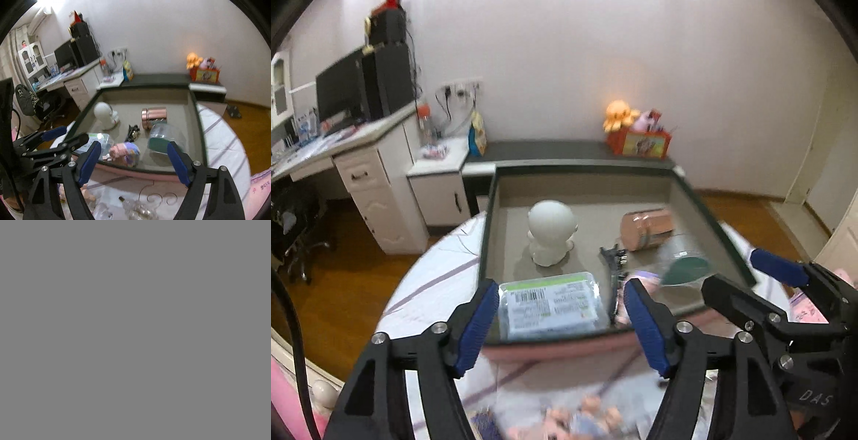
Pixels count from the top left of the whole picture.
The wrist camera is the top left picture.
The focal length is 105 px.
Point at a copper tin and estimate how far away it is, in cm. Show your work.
Location: (155, 117)
Opposite edges: (141, 119), (166, 118)
Apparent span = √((166 − 141)² + (119 − 118)²) = 25 px
Physical span ≈ 4.9 cm
Distance = focal length × physical span / apparent span = 105 × 4.9 / 25 = 20.6 cm
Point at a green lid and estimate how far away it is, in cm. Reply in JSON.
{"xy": [161, 138], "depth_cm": 15.3}
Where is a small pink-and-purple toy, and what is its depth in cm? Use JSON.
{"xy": [125, 153], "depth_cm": 14.8}
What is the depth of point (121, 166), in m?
0.135
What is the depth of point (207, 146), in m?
0.166
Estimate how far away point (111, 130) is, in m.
0.251
